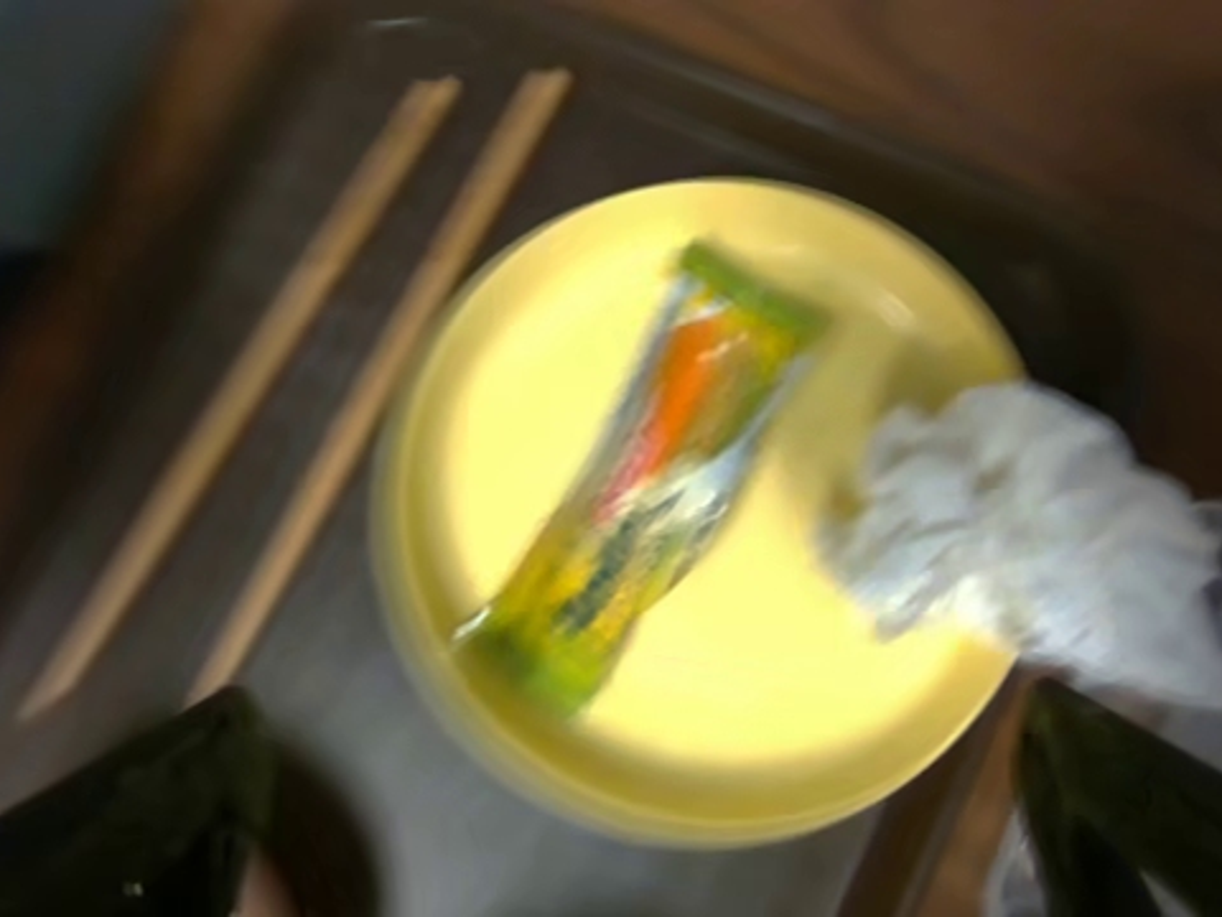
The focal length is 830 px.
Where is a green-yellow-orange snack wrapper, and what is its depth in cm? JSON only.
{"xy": [627, 533], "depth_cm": 23.7}
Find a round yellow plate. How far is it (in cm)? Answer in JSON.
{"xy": [765, 722], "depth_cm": 23.8}
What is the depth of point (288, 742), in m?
0.254
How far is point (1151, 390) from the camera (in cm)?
24.3
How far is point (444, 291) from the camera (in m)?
0.268
